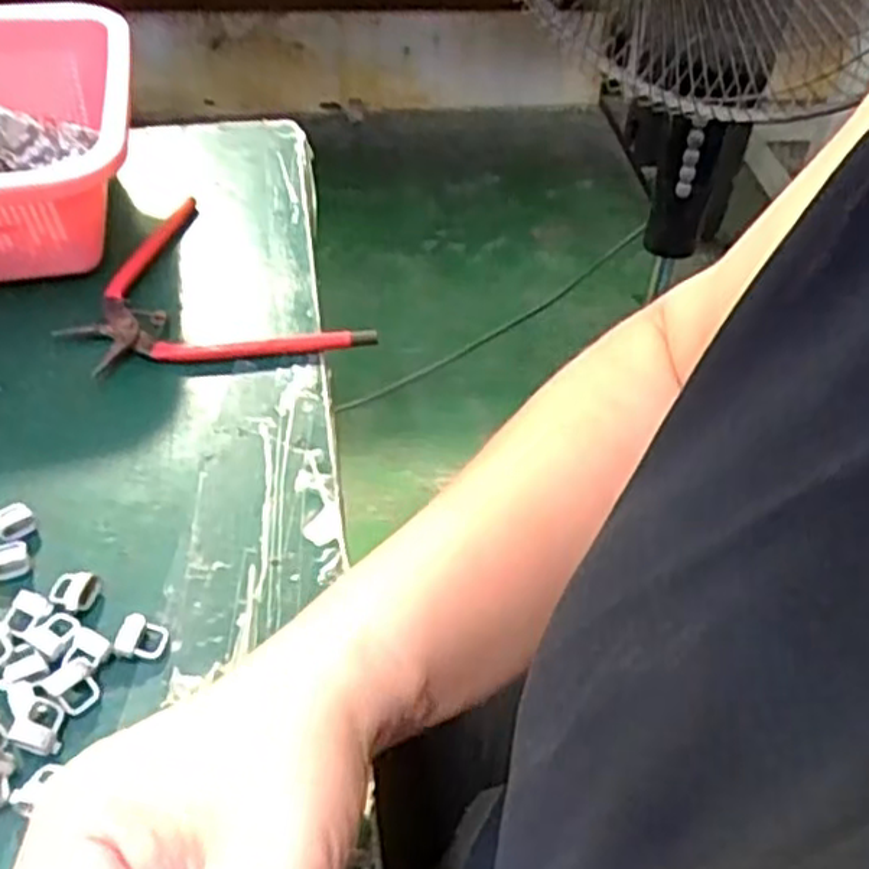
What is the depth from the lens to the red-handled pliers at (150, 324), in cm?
43.8
